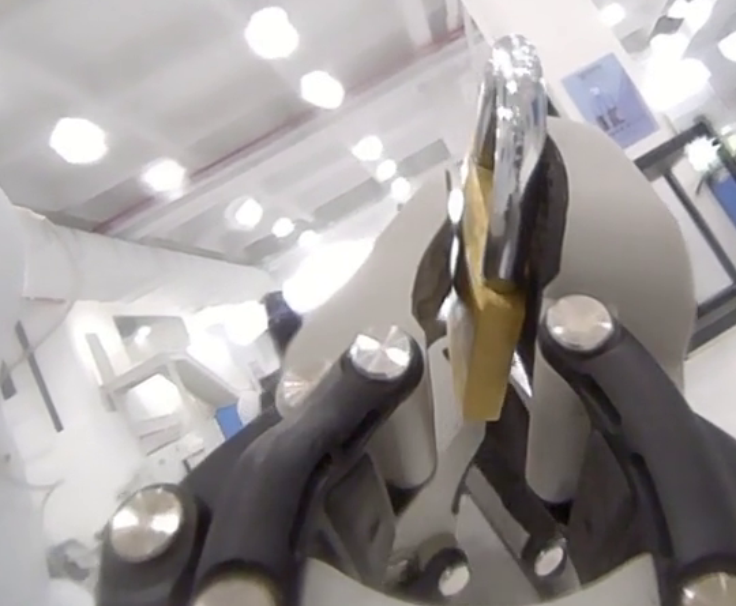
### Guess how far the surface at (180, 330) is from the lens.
Around 632.2 cm.

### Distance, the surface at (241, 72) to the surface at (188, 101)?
They're about 39.3 cm apart.

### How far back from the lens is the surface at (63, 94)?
386.7 cm from the camera.

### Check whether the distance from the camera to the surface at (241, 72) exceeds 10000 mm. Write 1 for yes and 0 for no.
0

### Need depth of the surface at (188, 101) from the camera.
I'd estimate 438.7 cm.

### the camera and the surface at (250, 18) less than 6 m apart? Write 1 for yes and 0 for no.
1

